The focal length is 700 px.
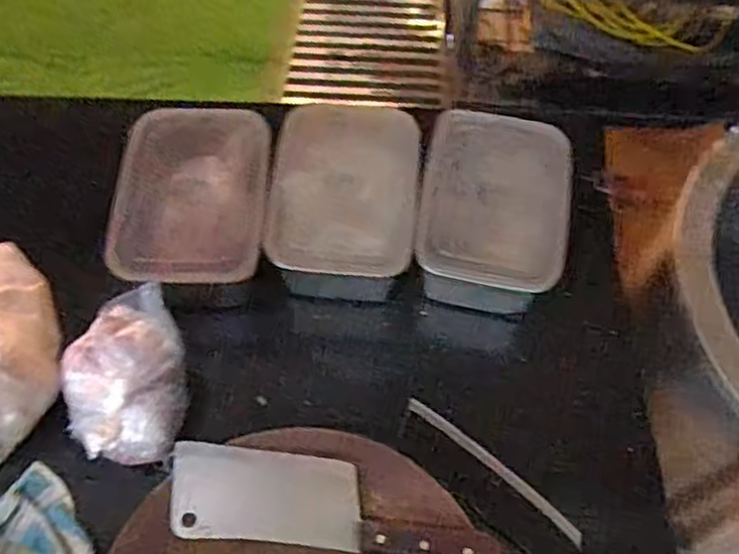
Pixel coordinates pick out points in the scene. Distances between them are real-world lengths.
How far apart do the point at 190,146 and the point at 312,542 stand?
403mm

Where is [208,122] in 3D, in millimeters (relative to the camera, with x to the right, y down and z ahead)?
(-167, -161, 732)

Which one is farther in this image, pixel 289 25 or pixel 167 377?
pixel 289 25

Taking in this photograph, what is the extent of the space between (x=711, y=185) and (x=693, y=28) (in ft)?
3.976

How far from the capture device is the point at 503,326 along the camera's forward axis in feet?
2.434

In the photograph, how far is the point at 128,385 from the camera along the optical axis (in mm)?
614

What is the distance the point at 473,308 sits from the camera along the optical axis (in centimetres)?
73.7

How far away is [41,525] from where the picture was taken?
62.8cm

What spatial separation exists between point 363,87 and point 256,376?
1355mm

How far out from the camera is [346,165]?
2.418ft

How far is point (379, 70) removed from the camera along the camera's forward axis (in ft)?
6.387

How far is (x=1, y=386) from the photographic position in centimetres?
59.7

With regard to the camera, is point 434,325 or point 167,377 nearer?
point 167,377

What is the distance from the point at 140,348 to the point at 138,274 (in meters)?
0.073

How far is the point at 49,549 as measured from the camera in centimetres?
61.1

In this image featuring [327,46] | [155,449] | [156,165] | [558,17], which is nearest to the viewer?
[155,449]

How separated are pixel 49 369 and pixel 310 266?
0.852 ft

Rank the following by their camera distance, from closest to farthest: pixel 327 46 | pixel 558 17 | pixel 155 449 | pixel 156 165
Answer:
pixel 155 449 < pixel 156 165 < pixel 558 17 < pixel 327 46

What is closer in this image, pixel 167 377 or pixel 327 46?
pixel 167 377

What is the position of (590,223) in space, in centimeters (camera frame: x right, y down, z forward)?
(26.0, -6.3, 82.8)

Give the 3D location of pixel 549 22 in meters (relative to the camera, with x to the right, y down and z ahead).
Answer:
(0.437, -0.619, 1.710)

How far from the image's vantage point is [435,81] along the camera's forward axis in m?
1.932

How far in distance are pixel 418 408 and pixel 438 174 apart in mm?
240
